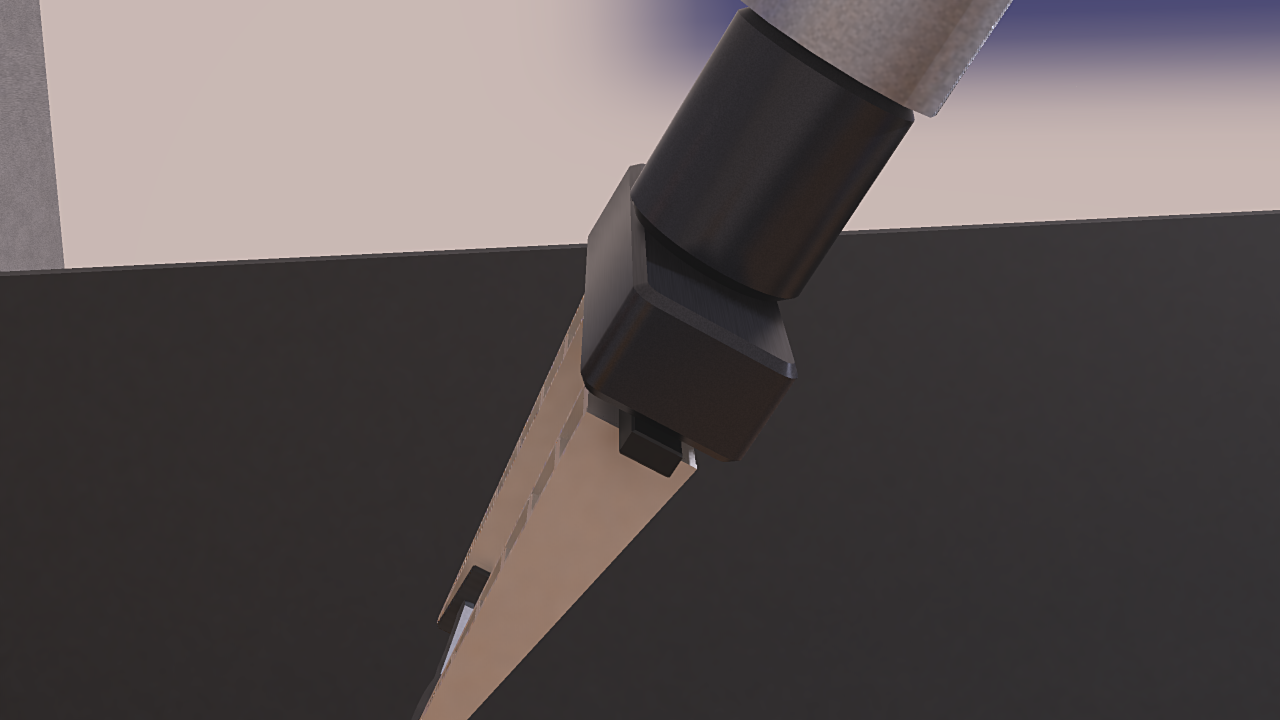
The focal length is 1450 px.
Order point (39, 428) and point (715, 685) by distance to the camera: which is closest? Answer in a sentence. Between point (39, 428) and point (715, 685), the one that comes first in depth is point (39, 428).
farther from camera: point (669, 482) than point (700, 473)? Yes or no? no
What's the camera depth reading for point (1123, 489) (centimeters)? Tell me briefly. The picture puts point (1123, 489) at a depth of 90.3 cm.
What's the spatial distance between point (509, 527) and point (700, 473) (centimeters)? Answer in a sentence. Taking depth into account, point (509, 527) and point (700, 473) are 45.4 cm apart.
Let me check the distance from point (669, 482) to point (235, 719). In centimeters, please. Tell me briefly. The distance from point (669, 482) to point (235, 719) is 55.5 cm.
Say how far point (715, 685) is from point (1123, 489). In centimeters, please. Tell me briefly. Point (715, 685) and point (1123, 489) sit about 28.4 cm from each other.
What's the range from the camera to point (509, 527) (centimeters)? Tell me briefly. Point (509, 527) appears at a camera distance of 38.0 cm.
